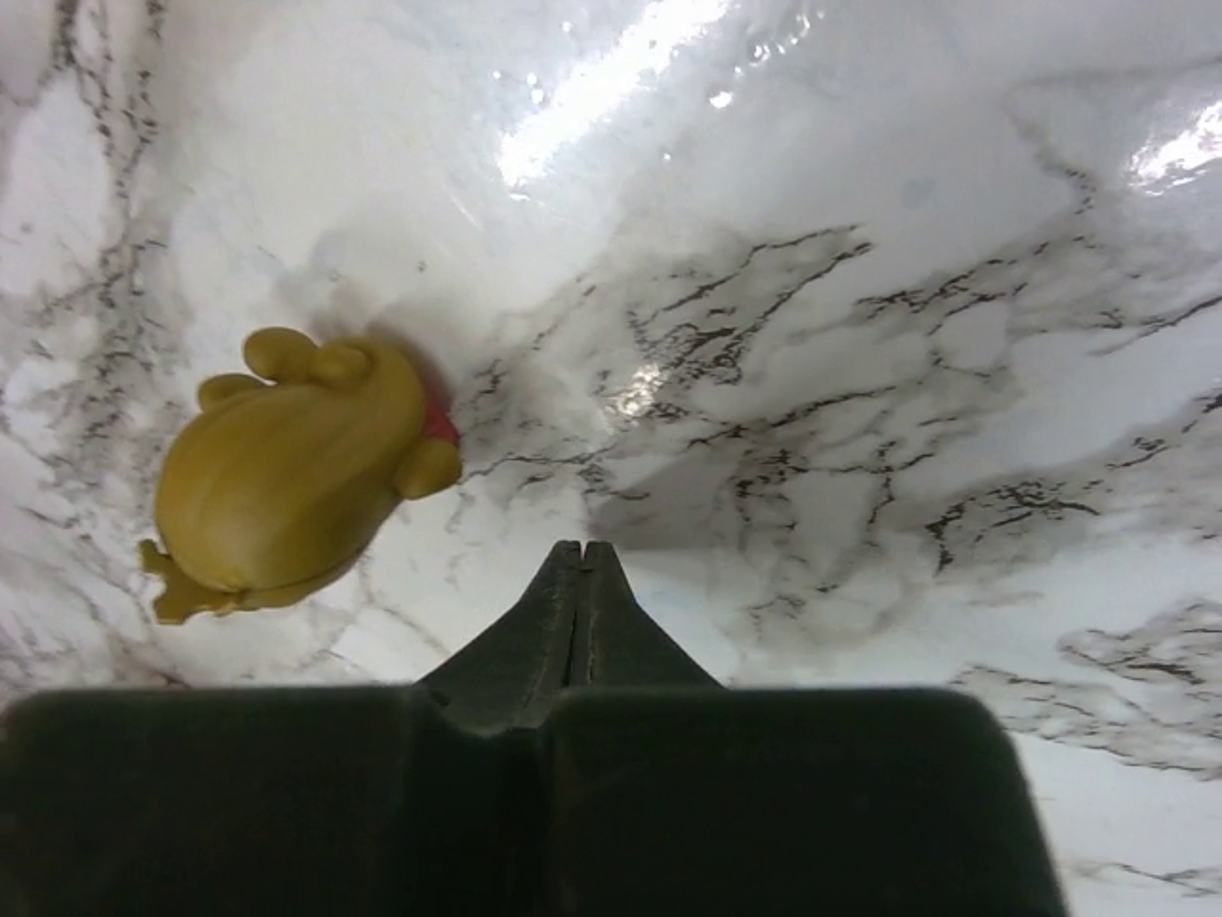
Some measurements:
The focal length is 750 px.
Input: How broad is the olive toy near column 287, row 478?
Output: Approx. 0.055 metres.
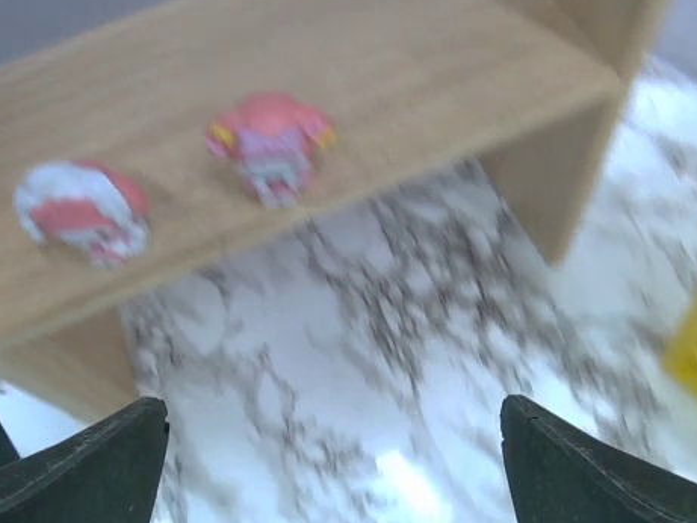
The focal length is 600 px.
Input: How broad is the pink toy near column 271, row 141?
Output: Approx. 0.051 metres.
